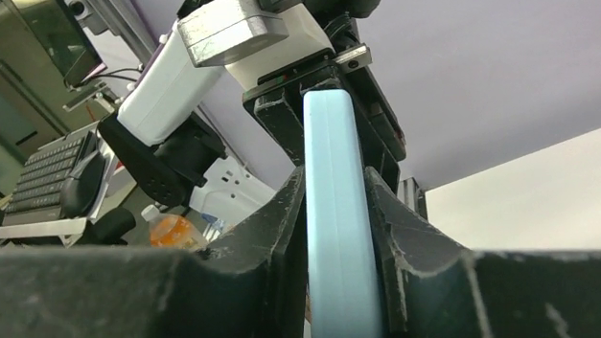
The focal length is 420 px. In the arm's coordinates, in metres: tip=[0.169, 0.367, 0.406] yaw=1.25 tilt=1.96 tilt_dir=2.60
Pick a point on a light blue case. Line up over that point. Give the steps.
Light blue case: pixel (343, 279)
Spot straight below the gripper: below the picture
Error right in the picture ≈ 0.011 m
Error up in the picture ≈ -0.067 m (as if seen from straight overhead; perspective puts the point's pixel above the landing spot)
Picture right, in the arm's axes = (cos(yaw), sin(yaw)) = (cos(1.25), sin(1.25)) = (0.315, 0.949)
Picture up, in the arm's axes = (-sin(yaw), cos(yaw)) = (-0.949, 0.315)
Move = error right * picture right + error up * picture up = 0.011 * (0.315, 0.949) + (-0.067) * (-0.949, 0.315) = (0.067, -0.011) m
New position = tip + move = (0.169, 0.367) + (0.067, -0.011) = (0.236, 0.356) m
Length of the move = sqrt(0.067^2 + (-0.011)^2) = 0.068 m
Lined up already (within 0.02 m)? 0.068 >= 0.02, so no
